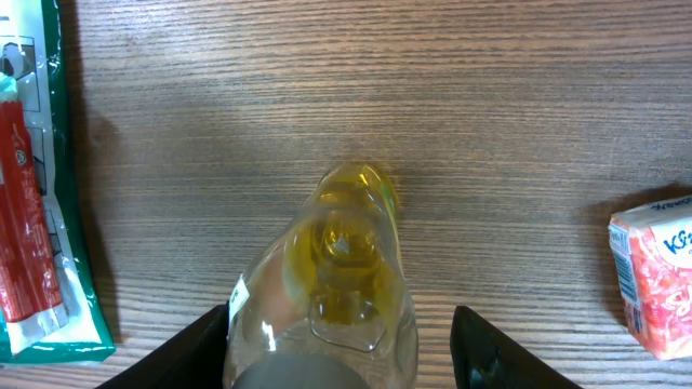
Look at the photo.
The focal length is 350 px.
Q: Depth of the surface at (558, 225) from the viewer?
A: approx. 18.9 cm
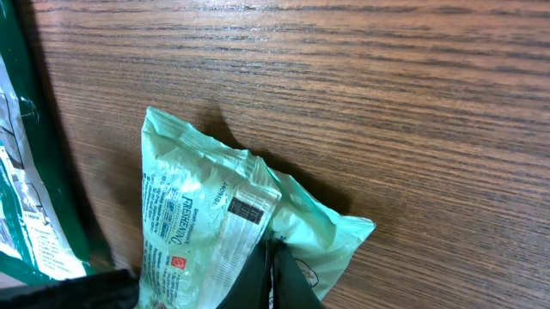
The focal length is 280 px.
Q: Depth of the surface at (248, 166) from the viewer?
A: approx. 9.1 cm
